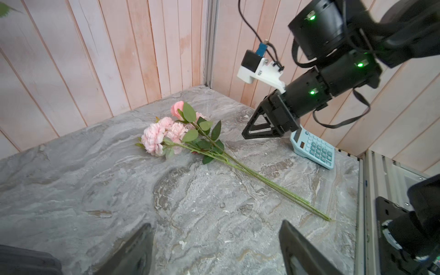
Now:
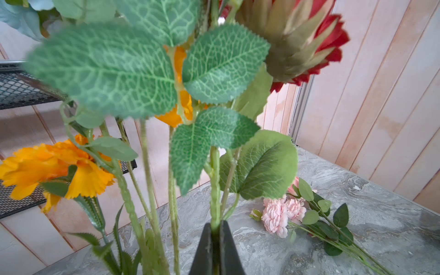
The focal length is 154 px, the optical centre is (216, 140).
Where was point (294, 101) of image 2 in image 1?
[203, 38]
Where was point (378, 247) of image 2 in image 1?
[245, 153]
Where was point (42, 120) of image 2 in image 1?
out of view
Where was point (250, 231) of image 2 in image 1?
[135, 158]
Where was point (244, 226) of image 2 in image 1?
[130, 155]
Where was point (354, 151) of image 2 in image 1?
[252, 88]
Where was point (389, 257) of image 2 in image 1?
[250, 158]
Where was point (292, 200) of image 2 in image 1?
[176, 123]
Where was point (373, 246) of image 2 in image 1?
[241, 153]
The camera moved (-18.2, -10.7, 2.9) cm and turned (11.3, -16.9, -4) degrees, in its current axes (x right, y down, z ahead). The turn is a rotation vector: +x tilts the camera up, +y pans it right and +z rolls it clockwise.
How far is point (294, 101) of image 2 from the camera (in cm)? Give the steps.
Match in image 1: (203, 38)
Lens distortion: small, but non-square pixels can throw off triangulation
Depth by eye ≈ 70.2 cm
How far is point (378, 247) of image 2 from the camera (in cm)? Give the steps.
Match in image 1: (245, 153)
Lens distortion: small, but non-square pixels can throw off triangulation
Depth by eye ≈ 36.9 cm
